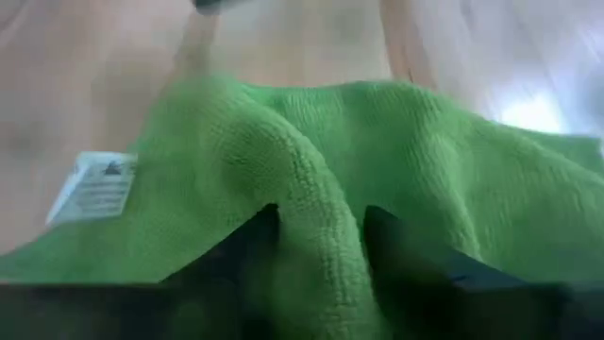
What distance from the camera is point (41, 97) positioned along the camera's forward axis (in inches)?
5.35

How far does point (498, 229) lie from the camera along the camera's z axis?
0.400 feet

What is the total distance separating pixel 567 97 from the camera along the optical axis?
0.169 m

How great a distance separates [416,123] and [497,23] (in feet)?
0.418

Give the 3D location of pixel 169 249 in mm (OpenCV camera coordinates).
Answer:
(-47, 29, 110)

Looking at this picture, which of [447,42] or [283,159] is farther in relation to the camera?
[447,42]

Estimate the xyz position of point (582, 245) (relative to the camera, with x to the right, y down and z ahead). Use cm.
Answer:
(10.7, 2.9, 11.6)

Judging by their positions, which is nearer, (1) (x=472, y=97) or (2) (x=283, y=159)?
(2) (x=283, y=159)

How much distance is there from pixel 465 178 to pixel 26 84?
0.198 meters

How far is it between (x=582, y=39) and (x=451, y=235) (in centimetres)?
18.9

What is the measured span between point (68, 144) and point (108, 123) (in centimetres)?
1.7

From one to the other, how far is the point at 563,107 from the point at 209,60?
0.191 metres

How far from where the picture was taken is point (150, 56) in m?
0.155

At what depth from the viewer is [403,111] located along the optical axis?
134mm

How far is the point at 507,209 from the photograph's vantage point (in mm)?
125

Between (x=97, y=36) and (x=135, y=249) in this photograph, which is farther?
(x=97, y=36)

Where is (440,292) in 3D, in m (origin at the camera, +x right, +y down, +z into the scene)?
(0.028, 0.025, 0.061)

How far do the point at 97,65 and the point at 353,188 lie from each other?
0.136 metres

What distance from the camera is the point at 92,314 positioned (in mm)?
36

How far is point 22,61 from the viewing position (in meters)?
0.144

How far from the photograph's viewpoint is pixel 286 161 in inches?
4.05
